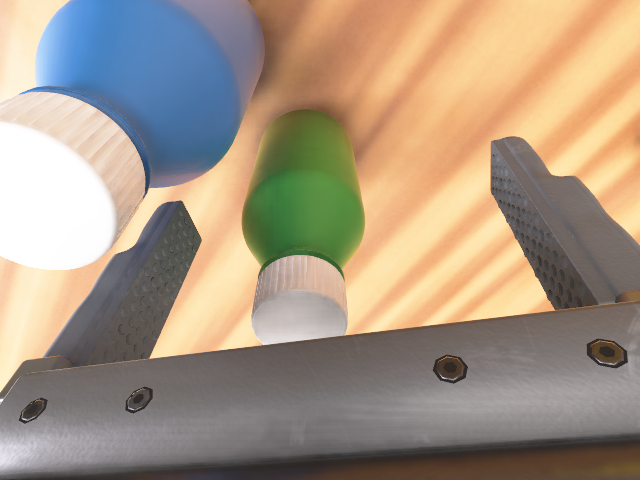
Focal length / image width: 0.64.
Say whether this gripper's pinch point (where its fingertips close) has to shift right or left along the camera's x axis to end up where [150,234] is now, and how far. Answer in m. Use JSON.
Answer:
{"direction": "left", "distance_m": 0.061}

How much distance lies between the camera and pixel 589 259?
3.44 inches

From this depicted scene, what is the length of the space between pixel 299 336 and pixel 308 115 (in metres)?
0.11

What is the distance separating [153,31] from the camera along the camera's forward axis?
100 millimetres

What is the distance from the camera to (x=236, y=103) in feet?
0.39

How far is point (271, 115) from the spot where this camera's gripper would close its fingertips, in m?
0.07

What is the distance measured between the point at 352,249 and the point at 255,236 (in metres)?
0.04

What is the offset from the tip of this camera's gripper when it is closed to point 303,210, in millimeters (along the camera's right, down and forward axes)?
(-10, 7, -15)

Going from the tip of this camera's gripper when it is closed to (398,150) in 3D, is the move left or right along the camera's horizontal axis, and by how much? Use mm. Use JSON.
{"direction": "right", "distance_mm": 36}

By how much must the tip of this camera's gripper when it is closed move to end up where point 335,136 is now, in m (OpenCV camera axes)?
(0.002, -0.029, 0.030)

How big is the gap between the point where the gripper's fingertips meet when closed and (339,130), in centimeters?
5.3

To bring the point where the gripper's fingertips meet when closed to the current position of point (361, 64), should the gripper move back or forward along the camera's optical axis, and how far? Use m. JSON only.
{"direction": "forward", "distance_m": 0.038}

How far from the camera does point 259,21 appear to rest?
0.594 feet

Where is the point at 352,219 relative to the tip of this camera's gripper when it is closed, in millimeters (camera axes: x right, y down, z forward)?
(7, 9, -5)

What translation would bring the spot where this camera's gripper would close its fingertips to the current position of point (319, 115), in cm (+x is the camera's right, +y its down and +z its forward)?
(-0.5, -4.2, 4.2)

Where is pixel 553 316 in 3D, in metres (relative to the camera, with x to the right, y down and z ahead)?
(0.035, 0.012, 0.063)

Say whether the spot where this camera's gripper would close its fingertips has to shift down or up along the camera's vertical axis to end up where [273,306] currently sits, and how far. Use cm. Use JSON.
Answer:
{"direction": "down", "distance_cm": 3.5}

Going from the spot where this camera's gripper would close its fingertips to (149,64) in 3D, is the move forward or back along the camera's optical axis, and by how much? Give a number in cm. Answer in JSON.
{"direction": "back", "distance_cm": 5.7}

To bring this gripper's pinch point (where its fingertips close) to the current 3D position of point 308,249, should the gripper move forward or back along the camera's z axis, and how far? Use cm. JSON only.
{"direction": "back", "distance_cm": 2.7}

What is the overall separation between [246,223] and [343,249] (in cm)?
3.7
